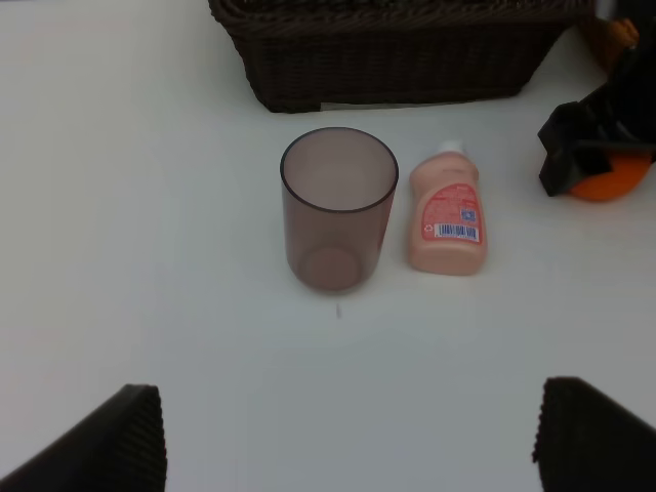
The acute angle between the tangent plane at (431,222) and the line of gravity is 73°.
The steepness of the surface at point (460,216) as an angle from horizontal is 4°.
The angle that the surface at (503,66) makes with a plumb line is 11°.
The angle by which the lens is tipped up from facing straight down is 37°.
